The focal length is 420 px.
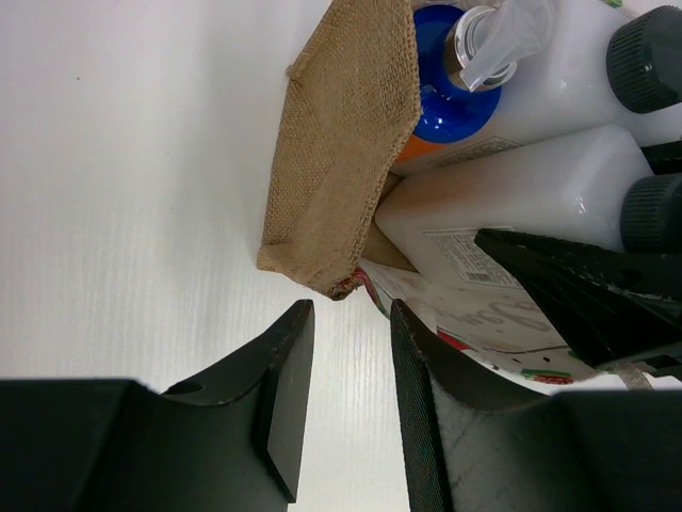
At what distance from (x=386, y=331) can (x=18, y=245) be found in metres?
0.243

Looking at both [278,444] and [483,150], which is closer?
[278,444]

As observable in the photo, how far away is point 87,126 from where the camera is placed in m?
0.249

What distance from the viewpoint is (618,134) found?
162 mm

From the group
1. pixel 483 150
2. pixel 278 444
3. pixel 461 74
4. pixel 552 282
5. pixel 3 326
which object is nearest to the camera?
pixel 278 444

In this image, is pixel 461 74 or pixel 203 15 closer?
pixel 461 74

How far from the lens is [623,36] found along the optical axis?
0.506 ft

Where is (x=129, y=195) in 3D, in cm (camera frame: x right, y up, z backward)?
(-13.5, 3.8, -25.8)

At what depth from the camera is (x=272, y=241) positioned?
0.275 m

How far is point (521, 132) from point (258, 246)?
17.8 centimetres

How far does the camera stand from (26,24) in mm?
238

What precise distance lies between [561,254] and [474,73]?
0.079 m

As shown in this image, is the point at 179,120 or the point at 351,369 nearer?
the point at 179,120

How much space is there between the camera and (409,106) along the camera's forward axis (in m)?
0.142

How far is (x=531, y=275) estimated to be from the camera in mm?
182

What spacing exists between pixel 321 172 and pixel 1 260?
0.632ft

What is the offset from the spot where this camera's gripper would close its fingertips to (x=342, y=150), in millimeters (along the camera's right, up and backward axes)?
(-3, 69, -47)

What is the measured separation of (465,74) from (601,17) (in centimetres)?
7.6

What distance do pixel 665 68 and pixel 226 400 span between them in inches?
7.18

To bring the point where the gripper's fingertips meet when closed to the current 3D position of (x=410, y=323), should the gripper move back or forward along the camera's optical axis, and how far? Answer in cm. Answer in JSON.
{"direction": "back", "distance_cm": 3.4}

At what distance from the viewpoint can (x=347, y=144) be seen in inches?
7.38

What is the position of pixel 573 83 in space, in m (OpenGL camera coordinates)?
(0.087, 0.066, -0.158)

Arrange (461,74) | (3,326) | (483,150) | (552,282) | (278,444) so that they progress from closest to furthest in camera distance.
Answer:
(278,444)
(461,74)
(552,282)
(483,150)
(3,326)

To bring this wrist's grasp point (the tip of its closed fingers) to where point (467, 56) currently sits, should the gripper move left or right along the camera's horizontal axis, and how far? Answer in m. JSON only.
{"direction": "right", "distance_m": 0.040}

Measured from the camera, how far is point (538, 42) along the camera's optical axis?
131 mm

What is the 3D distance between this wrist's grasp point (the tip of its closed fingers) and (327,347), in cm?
16.0

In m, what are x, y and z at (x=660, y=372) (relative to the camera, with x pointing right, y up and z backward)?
(0.129, -0.048, -0.169)
